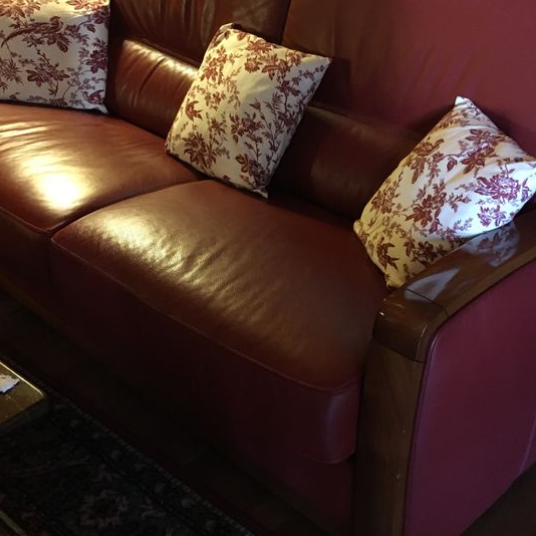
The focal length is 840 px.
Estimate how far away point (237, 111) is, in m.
2.006
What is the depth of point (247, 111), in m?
2.006
